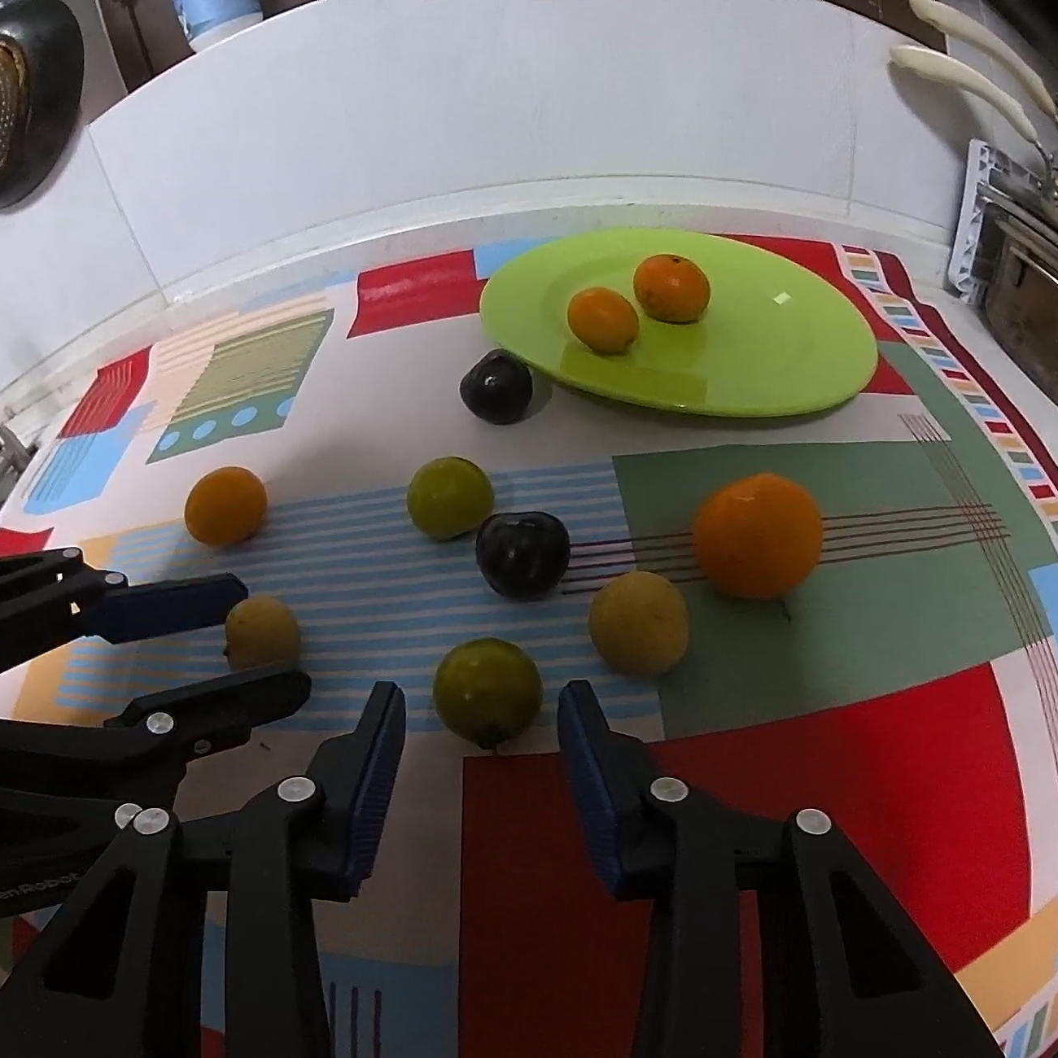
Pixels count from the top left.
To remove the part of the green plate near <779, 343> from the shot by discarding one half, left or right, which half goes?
Right

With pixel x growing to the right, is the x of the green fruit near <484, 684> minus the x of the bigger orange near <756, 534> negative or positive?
Negative

